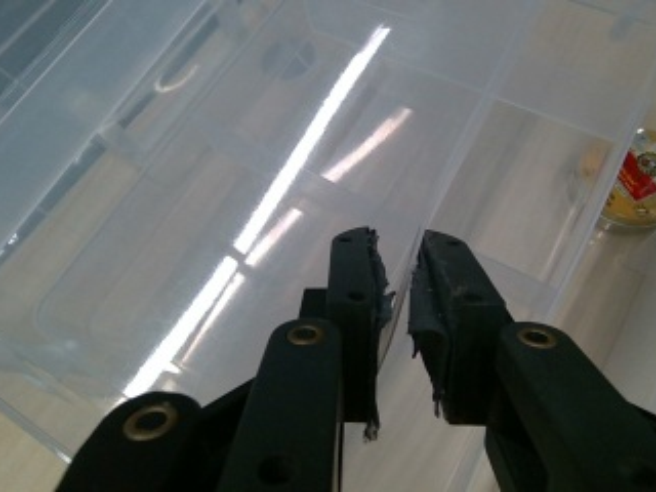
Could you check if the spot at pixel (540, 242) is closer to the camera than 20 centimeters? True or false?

False

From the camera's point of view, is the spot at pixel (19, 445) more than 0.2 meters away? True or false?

True

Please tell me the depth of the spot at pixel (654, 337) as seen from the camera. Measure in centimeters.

26.2 centimeters

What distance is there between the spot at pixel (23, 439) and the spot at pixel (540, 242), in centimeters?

38.4 centimeters

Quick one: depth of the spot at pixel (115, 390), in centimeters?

29.6 centimeters

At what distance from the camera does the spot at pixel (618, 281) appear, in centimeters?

27.8 centimeters

